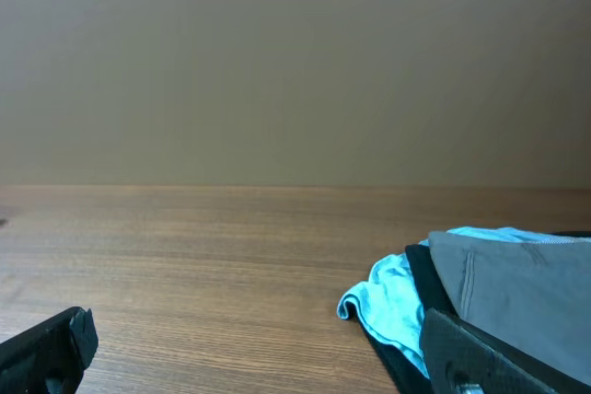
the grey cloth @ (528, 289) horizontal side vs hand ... right
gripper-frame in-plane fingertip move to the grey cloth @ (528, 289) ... right 24.6 cm; down 14.0 cm
